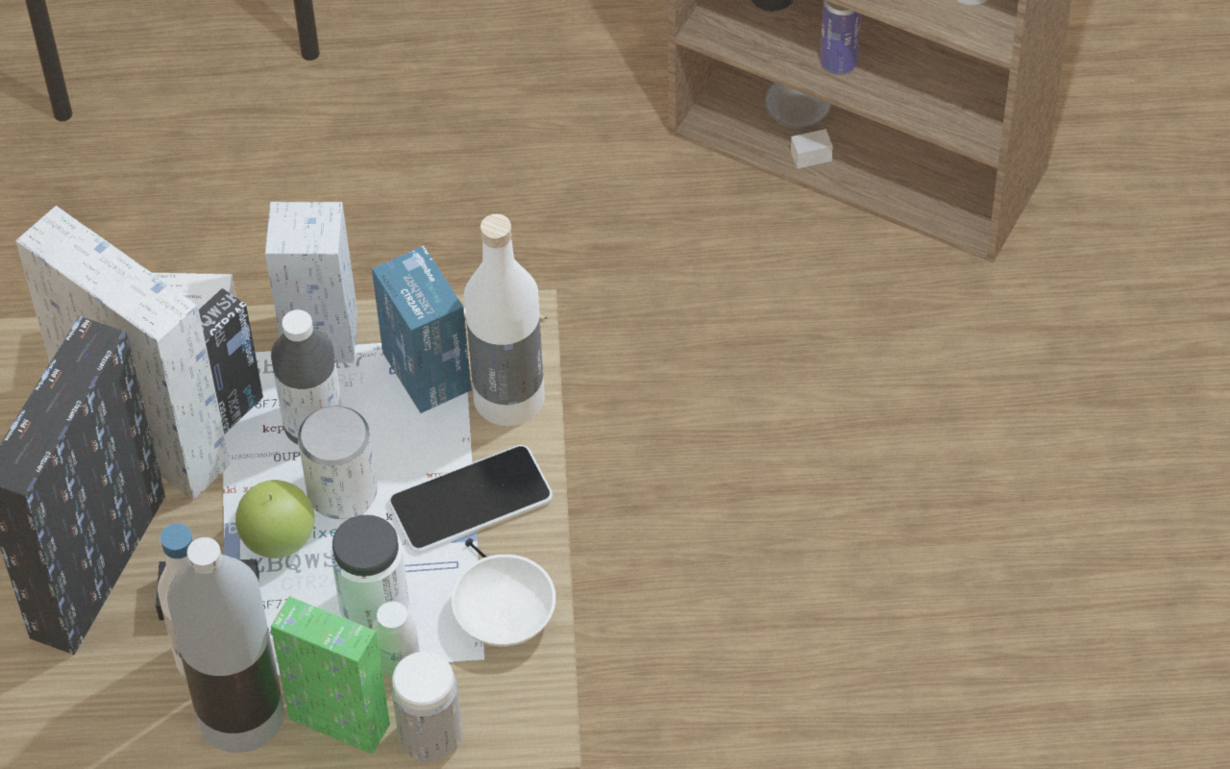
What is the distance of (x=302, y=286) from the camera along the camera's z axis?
3.45 metres

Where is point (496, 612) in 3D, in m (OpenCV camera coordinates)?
(-0.121, 0.233, 3.382)

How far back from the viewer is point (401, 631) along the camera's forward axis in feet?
10.77

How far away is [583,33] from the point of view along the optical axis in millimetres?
4995

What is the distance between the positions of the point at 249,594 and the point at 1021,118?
1767 millimetres

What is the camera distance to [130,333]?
326.7 cm

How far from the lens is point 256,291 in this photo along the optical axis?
15.519 feet

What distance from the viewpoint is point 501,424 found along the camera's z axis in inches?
138.50

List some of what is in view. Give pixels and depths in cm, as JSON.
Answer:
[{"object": "box", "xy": [422, 329], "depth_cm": 341.0}, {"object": "bottle", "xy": [504, 332], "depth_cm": 337.8}]

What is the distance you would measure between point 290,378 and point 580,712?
42.04 inches

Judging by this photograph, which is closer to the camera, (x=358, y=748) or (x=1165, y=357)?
(x=358, y=748)

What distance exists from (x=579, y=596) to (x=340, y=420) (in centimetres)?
109.5

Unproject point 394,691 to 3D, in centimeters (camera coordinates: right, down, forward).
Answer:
(-21.5, 29.9, 321.7)

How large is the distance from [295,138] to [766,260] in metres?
0.73

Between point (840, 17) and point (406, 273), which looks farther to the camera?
point (840, 17)

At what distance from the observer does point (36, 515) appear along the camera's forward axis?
316.1cm

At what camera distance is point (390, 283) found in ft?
11.27

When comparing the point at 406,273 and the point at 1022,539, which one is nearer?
the point at 406,273
